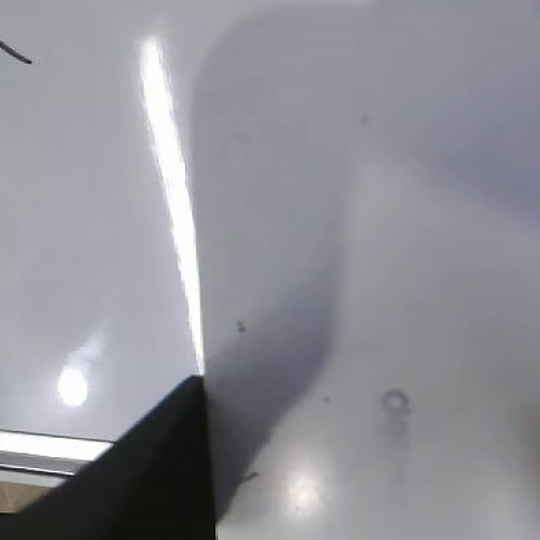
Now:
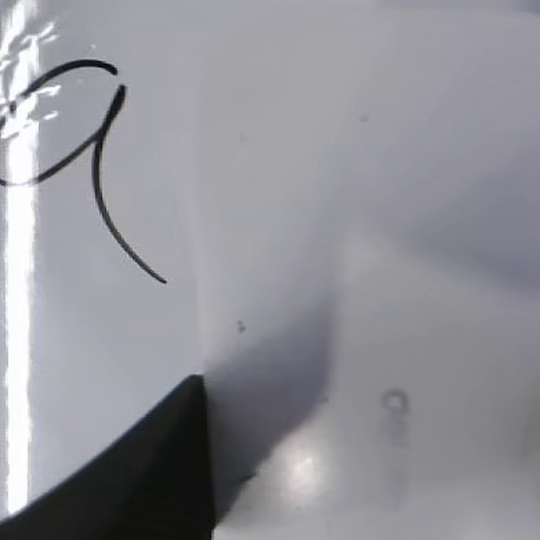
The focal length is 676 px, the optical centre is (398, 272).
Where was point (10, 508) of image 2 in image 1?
[4, 361]
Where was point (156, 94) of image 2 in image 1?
out of view
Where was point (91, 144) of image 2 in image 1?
out of view
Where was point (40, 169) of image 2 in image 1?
out of view
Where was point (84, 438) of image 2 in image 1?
[33, 267]
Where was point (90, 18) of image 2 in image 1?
out of view
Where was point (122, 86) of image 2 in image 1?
out of view
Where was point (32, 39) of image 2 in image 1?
out of view
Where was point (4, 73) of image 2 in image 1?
out of view
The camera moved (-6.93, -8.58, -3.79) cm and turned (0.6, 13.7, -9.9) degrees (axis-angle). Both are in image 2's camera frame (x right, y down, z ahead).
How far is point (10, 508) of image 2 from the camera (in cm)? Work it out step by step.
In image 1: (4, 361)
Lens distortion: small
With the camera's turn undone = (4, 361) rotated by (-0.6, -13.7, 9.9) degrees = (-266, 288)
Parallax in x = -266 - 10 = -276 px
Pixels from centre = -266 - 398 = -664 px
Depth = (focal length * move right - pixels from centre * move ahead) / parallax = (676 * (-6.93) - (-664) * (-3.79)) / (-276) = (-4684.68 - 2516.56) / (-276) = -7201.24 / (-276) = 26.1 cm
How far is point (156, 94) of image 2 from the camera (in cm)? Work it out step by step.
In image 1: out of view, so can't triangulate
Depth by eye ≈ 20.3 cm
